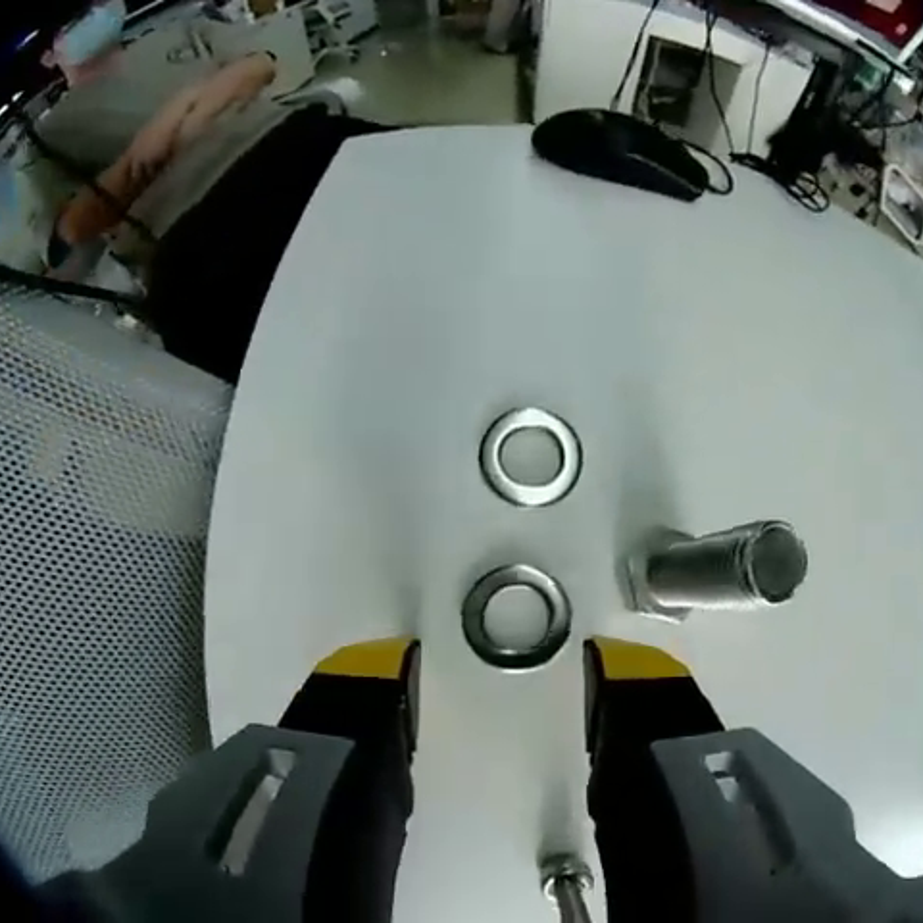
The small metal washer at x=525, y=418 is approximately 0.035 metres in width.
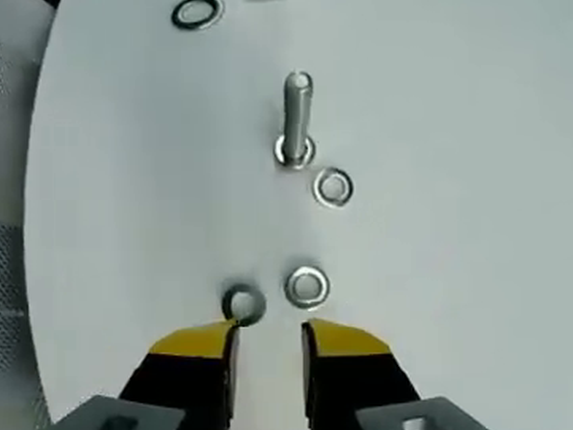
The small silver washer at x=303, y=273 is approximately 0.019 metres in width.
